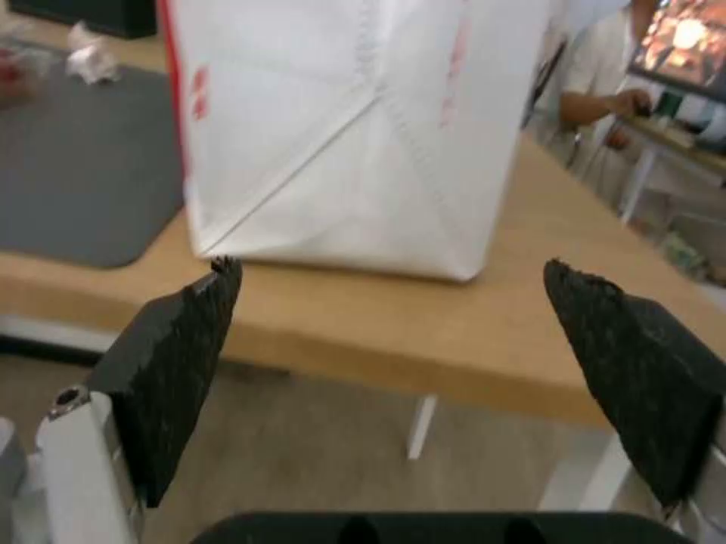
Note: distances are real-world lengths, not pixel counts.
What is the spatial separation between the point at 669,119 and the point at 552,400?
1341 millimetres

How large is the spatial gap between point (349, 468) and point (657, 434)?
3.638 feet

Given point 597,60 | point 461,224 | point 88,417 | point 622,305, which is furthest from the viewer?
point 597,60

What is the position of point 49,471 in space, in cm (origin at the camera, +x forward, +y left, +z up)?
(6.0, 5.2, -2.4)

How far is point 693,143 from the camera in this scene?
3.426 feet

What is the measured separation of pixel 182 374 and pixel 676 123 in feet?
5.118

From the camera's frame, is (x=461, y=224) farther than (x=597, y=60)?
No

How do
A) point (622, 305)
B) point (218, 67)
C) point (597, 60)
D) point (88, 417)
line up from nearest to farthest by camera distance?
point (88, 417)
point (622, 305)
point (218, 67)
point (597, 60)

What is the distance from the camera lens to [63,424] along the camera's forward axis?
66mm

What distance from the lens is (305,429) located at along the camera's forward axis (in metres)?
1.163

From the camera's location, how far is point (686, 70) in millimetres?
997

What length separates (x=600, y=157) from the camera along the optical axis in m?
1.665

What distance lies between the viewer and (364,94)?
0.219 m

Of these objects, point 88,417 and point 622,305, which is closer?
point 88,417

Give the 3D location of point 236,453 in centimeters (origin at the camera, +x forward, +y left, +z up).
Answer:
(106.4, 37.4, -39.0)

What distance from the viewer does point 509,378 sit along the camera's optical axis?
0.234 metres

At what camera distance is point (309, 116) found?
21.9 cm

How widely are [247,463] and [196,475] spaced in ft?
0.442

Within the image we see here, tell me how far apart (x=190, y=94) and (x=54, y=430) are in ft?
0.620

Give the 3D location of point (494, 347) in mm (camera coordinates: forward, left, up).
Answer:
(248, -87, -37)

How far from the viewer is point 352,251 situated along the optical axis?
25.7 cm

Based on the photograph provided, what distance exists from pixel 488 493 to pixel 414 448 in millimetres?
249

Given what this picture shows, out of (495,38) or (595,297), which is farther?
(495,38)
